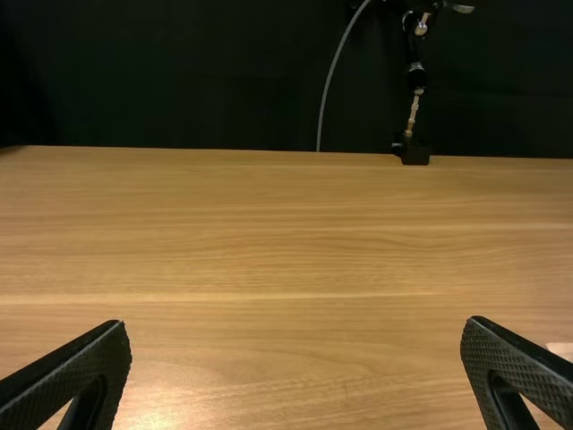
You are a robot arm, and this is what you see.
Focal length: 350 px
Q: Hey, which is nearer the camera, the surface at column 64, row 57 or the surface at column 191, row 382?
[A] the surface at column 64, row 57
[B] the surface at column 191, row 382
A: B
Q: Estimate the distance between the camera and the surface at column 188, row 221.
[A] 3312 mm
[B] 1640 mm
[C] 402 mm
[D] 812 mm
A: C
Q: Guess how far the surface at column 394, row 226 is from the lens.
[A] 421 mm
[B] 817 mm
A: A
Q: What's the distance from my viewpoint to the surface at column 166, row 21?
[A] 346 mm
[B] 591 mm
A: B
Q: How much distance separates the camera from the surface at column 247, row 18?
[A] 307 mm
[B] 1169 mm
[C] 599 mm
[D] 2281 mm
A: C
